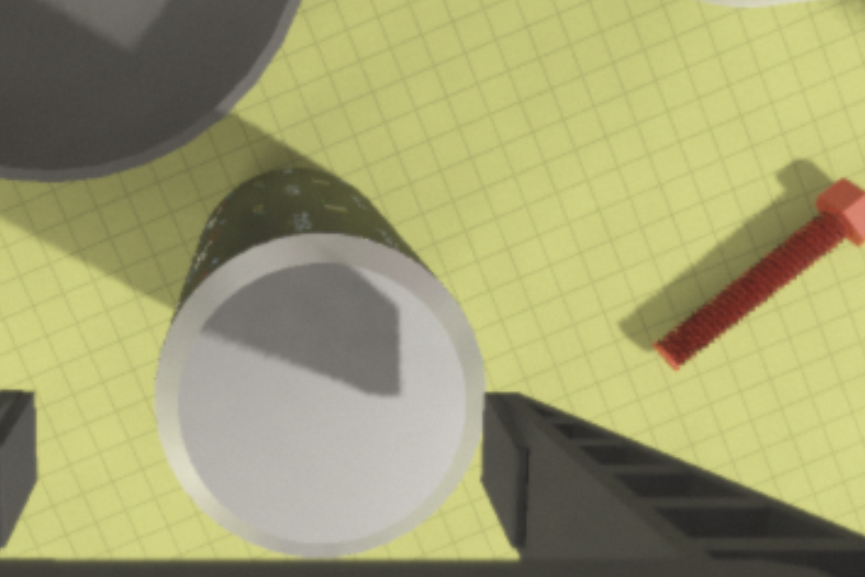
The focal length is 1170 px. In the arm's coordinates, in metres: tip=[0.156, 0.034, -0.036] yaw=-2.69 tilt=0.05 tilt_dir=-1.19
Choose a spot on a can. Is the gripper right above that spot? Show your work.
Can: at (315, 373)
Spot straight below the gripper: (259, 406)
Gap right in the picture ≈ 0.009 m
Gap up in the picture ≈ 0.005 m
Picture right, in the arm's axes = (cos(yaw), sin(yaw)) = (cos(-2.69), sin(-2.69)) = (-0.900, -0.436)
Picture up, in the arm's axes = (-sin(yaw), cos(yaw)) = (0.436, -0.900)
Move = gap right × picture right + gap up × picture up = 0.009 × (-0.900, -0.436) + 0.005 × (0.436, -0.900) = (-0.006, -0.008) m
Target = tip + move = (0.156, 0.034) + (-0.006, -0.008) = (0.150, 0.026) m
Distance to move = √((-0.006)² + (-0.008)²) = 0.010 m
Lined up (within 0.02 m)? 0.010 < 0.02, so yes
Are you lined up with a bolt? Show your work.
Bolt: at (778, 269)
Spot straight below the gripper: (259, 406)
Gap right in the picture ≈ 0.135 m
Gap up in the picture ≈ 0.002 m
Picture right, in the arm's axes = (cos(yaw), sin(yaw)) = (cos(-2.69), sin(-2.69)) = (-0.900, -0.436)
Picture up, in the arm's axes = (-sin(yaw), cos(yaw)) = (0.436, -0.900)
Move = gap right × picture right + gap up × picture up = 0.135 × (-0.900, -0.436) + 0.002 × (0.436, -0.900) = (-0.121, -0.061) m
Target = tip + move = (0.156, 0.034) + (-0.121, -0.061) = (0.035, -0.027) m
Distance to move = √((-0.121)² + (-0.061)²) = 0.136 m
Lined up (within 0.02 m)? 0.136 ≥ 0.02, so no
